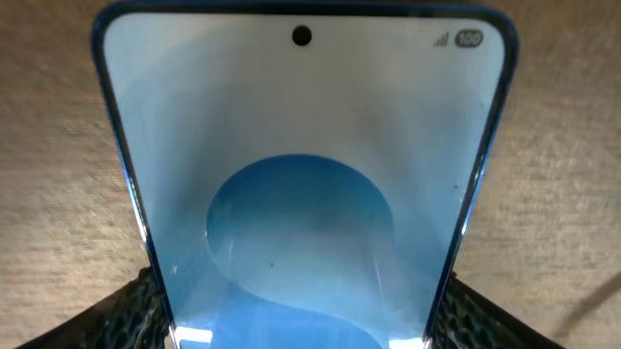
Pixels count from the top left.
the surface at x=157, y=242 range from camera:
2.9 inches
the surface at x=571, y=331 range from camera:
4.2 inches
the surface at x=53, y=113 range from camera:
2.9 inches
the surface at x=611, y=243 range from camera:
3.5 inches
the surface at x=454, y=203 range from camera:
2.8 inches
the surface at x=380, y=141 range from camera:
2.5 inches
viewer distance to the surface at x=74, y=116:
2.9 inches
true distance the surface at x=380, y=141 to the surface at x=611, y=243:
3.1 inches
